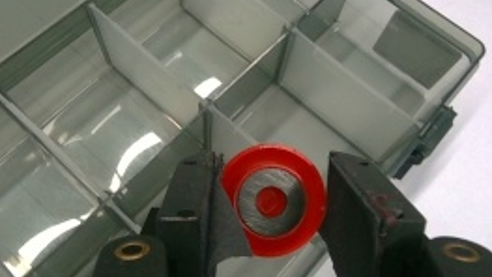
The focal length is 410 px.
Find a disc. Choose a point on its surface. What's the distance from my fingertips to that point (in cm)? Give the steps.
Where the fingertips would meet: pixel (267, 194), depth ≈ 11.4 cm
Disc: pixel (272, 180), depth ≈ 9.2 cm
Forward = object depth - fingertip depth = 9.2 - 11.4 = -2.2 cm
Right of the fingertips ≈ -0.1 cm
Down from the fingertips ≈ -0.4 cm
Straight-line distance = sqrt(forward^2 + right^2 + down^2) = sqrt((-2.2)^2 + (-0.1)^2 + (-0.4)^2) = 2.2 cm
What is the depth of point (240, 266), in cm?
16.8
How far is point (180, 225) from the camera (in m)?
0.07
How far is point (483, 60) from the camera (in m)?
0.21
